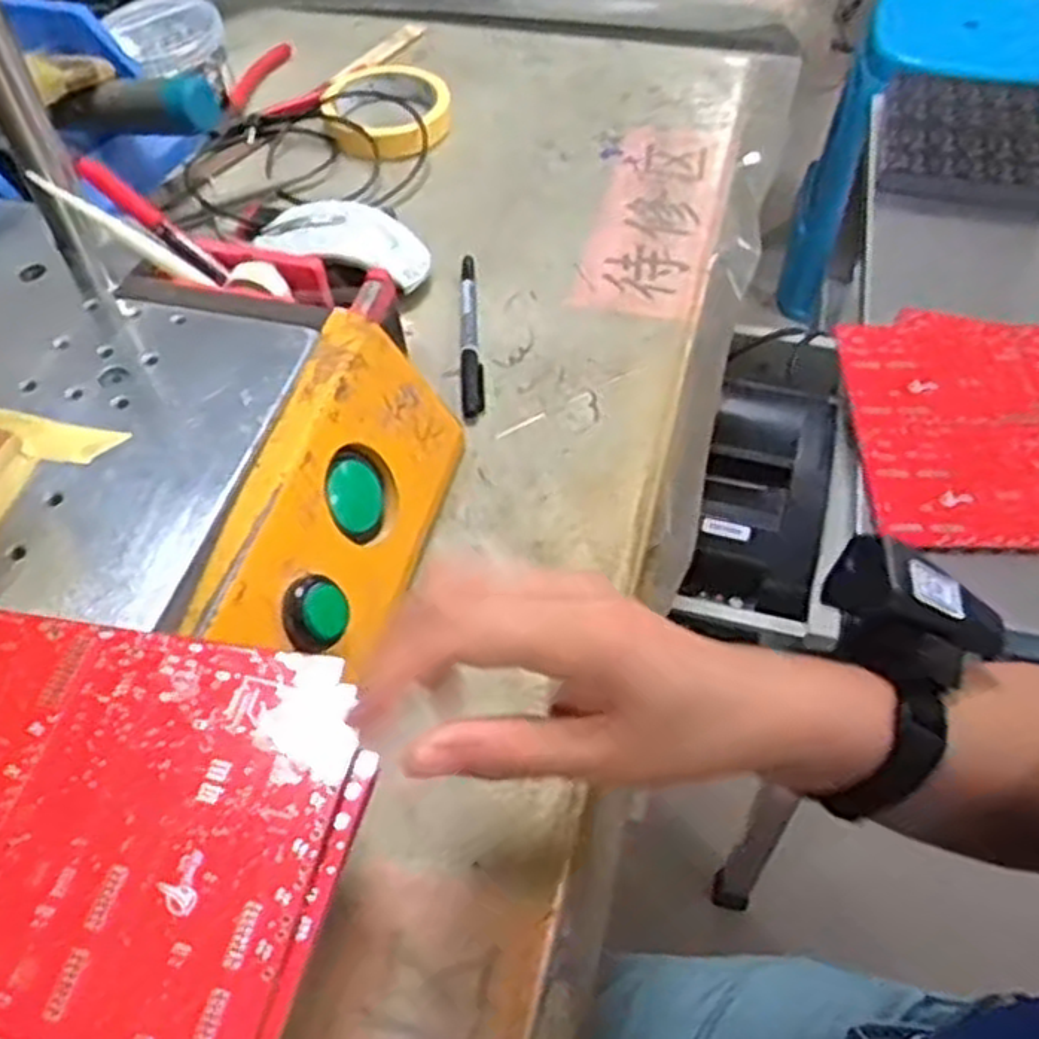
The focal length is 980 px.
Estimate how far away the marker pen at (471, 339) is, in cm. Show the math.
Edge pixels: (465, 256), (474, 423)
True size across the view ≈ 10.3 cm
Apparent size = √((474 - 465)² + (423 - 256)²) = 167 px
Depth = focal length × true size / apparent size = 980 × 10.3 / 167 = 60.4 cm
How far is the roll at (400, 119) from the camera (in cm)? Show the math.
Edge pixels: (321, 112), (451, 112)
True size across the view ≈ 9.7 cm
Apparent size = 451 - 321 = 130 px
Depth = focal length × true size / apparent size = 980 × 9.7 / 130 = 73.1 cm
